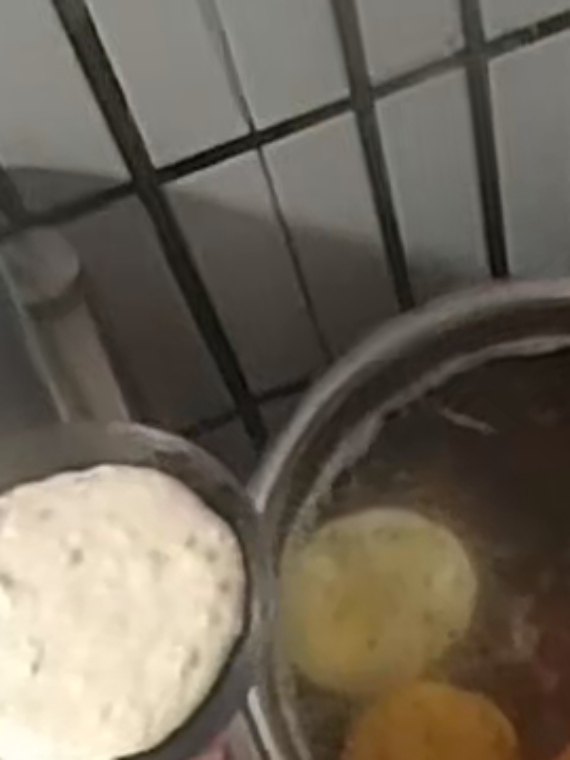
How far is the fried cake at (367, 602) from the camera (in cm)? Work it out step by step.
Edges: (280, 601), (476, 601)
Real size ≈ 9.8 cm
Size in pixels = 476 − 280 = 196 px
Focal length ≈ 1570 px
Depth = focal length × real size ÷ size in pixels = 1570 × 9.8 ÷ 196 = 78.5 cm
